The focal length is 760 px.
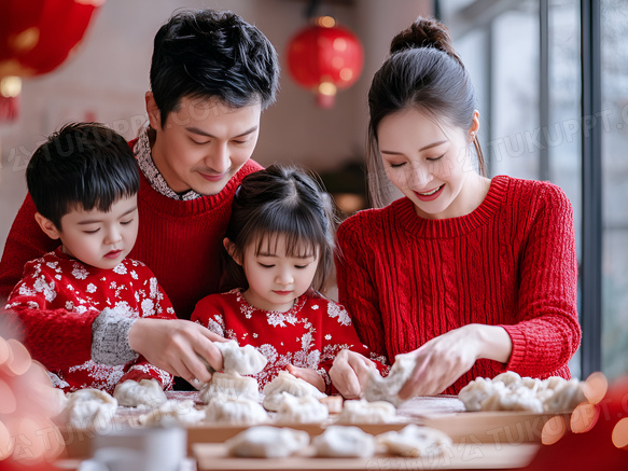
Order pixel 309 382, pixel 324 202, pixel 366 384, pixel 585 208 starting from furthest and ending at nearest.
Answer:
pixel 585 208
pixel 324 202
pixel 309 382
pixel 366 384

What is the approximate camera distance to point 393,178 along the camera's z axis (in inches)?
55.4

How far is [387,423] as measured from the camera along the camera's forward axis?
0.93 metres

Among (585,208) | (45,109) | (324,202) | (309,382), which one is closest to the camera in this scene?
(309,382)

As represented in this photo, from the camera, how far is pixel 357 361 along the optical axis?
127 centimetres

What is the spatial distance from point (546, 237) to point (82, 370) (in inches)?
34.6

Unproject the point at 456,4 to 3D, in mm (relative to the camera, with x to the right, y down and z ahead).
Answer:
(740, -1201, 3994)

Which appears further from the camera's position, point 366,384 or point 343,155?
point 343,155

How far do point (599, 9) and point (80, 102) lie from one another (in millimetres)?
3052

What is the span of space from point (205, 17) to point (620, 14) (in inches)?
67.5

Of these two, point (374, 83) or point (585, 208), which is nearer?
point (374, 83)

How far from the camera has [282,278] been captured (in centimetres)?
144

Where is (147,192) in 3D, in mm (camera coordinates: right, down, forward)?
(-333, -86, 1509)

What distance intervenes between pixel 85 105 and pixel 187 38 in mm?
3375

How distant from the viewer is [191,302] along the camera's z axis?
1582 mm

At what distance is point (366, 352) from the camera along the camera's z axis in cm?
147

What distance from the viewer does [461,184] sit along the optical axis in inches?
56.5

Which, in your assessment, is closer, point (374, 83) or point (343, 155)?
point (374, 83)

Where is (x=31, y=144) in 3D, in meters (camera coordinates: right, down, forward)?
(-1.67, -0.53, 4.44)

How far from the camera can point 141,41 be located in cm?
467

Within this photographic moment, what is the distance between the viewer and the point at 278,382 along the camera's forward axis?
116cm

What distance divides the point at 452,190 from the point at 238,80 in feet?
1.44

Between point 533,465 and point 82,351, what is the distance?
711 millimetres
